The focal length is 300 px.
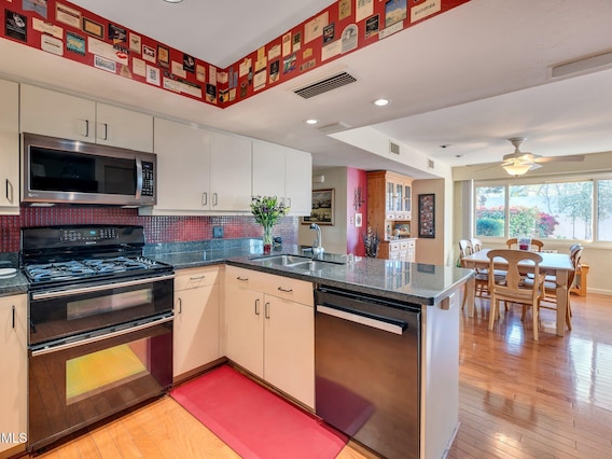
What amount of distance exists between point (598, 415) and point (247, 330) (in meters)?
2.53

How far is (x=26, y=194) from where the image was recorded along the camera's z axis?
1.79m

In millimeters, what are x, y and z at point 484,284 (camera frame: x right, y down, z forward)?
(2593, 811, 4513)

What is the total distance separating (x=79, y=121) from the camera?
79.2 inches

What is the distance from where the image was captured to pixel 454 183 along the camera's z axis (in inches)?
279

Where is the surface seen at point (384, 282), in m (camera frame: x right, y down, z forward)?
(0.44, 0.30, 1.73)

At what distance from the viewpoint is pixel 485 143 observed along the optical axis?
4.71 m

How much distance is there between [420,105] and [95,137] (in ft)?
7.79

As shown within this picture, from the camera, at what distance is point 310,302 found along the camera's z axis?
1951 mm

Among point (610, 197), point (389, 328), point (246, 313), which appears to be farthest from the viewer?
point (610, 197)

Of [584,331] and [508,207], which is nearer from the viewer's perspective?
[584,331]

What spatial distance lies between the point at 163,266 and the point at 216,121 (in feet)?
4.44

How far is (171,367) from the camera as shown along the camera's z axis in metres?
2.23

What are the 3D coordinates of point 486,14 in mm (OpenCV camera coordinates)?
(743, -888, 1278)

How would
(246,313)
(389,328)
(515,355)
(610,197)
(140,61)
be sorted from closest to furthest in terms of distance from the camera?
(389,328) → (140,61) → (246,313) → (515,355) → (610,197)

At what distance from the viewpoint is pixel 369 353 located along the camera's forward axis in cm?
165

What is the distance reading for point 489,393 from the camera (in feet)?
7.80

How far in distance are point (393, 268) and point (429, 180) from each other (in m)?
5.26

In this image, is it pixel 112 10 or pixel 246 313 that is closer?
pixel 112 10

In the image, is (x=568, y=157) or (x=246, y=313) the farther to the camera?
(x=568, y=157)

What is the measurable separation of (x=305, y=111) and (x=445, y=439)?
236 centimetres

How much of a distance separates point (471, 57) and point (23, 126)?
263 cm

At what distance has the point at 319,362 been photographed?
74.9 inches
